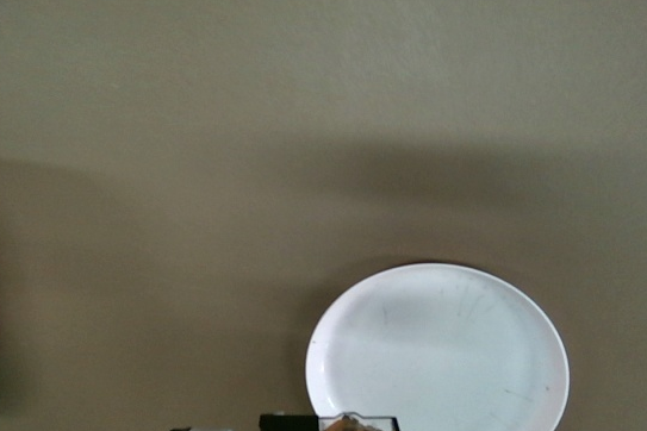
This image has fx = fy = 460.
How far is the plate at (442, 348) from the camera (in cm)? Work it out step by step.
True size ≈ 17.9 cm
Edge pixels: (331, 305), (556, 424)
Size in the image = √((556 - 331)² + (424 - 305)²) = 255 px
Depth = focal length · true size / size in the image = 460 · 17.9 / 255 = 32.3 cm
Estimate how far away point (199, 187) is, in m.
0.331
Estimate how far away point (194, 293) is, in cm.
36.3
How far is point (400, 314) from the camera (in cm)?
33.0
